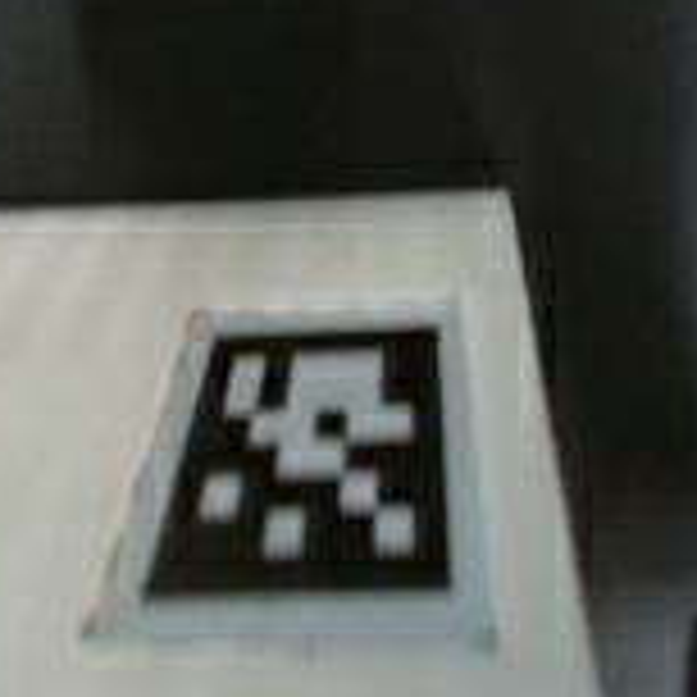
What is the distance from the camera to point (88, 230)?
7.8 centimetres

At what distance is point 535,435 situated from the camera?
5.3 centimetres

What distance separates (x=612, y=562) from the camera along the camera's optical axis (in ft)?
0.287

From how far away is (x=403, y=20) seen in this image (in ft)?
0.234

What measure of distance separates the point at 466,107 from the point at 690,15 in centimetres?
2.2

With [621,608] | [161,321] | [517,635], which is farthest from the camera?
[621,608]

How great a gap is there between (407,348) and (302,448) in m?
0.012

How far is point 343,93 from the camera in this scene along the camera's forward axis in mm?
74

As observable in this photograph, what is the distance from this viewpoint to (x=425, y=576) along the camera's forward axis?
4.6 cm

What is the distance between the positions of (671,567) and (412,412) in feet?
0.156

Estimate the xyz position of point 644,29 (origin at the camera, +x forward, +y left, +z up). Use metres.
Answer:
(0.070, -0.029, 0.018)

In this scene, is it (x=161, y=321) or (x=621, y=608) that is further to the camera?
(x=621, y=608)

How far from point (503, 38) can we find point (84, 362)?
0.141ft

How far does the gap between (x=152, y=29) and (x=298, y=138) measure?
0.016m

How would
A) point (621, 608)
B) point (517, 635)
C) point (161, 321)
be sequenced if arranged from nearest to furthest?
1. point (517, 635)
2. point (161, 321)
3. point (621, 608)

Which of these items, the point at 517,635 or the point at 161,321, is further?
the point at 161,321

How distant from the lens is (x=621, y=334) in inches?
3.10

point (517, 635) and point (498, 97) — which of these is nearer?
point (517, 635)

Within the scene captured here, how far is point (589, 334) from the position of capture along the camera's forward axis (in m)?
0.079

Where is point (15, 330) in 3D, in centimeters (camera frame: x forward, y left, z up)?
(6.6, 3.0, 0.1)

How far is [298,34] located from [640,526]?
0.052 m

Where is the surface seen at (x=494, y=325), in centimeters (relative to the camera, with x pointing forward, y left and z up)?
(6.3, -1.3, 0.1)

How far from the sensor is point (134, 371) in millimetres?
62
